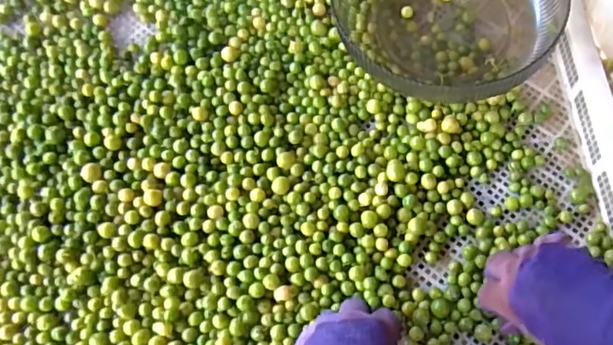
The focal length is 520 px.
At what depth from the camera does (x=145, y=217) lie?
54.0 cm

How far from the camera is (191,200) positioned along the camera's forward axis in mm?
542

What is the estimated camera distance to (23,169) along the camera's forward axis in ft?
1.927

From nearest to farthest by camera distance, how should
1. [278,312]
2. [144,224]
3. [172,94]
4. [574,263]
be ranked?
[574,263], [278,312], [144,224], [172,94]

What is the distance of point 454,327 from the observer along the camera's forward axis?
0.452 m

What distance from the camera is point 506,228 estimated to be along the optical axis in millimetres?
482

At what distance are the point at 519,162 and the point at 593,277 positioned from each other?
18.1 cm

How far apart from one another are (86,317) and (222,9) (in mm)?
355

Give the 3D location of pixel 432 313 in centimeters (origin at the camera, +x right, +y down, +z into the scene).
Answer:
(11.5, 12.9, 45.8)

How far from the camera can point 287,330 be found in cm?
47.6

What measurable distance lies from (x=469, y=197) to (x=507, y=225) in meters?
0.046

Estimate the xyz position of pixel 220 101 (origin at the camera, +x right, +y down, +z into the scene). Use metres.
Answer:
(-0.085, -0.073, 0.582)

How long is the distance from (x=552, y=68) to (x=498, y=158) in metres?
0.137

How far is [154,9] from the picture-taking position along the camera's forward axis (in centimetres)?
65.2

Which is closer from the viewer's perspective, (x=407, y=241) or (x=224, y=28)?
(x=407, y=241)

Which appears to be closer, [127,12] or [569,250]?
[569,250]

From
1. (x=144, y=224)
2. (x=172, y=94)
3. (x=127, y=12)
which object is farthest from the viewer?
(x=127, y=12)

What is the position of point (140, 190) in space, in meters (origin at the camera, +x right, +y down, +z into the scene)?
(-0.157, 0.019, 0.553)

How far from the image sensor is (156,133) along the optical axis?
0.577 m

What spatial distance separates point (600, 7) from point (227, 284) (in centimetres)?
78.0

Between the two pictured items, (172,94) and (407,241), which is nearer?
(407,241)

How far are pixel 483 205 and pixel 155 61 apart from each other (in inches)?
15.14

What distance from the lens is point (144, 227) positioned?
534 millimetres
